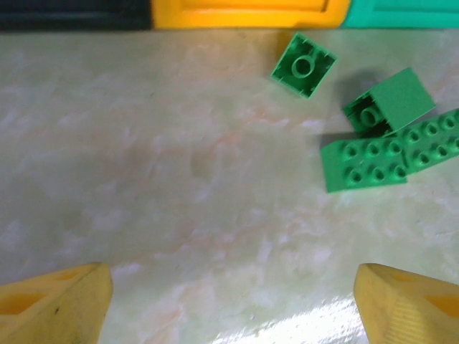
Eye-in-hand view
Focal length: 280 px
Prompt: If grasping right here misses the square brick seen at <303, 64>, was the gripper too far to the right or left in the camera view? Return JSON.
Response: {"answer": "left"}

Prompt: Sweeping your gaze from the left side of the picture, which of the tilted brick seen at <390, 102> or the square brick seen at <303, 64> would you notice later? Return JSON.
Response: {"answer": "the tilted brick"}

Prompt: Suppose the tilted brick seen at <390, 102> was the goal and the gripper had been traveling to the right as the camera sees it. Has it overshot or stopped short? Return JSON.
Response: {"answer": "stopped short"}

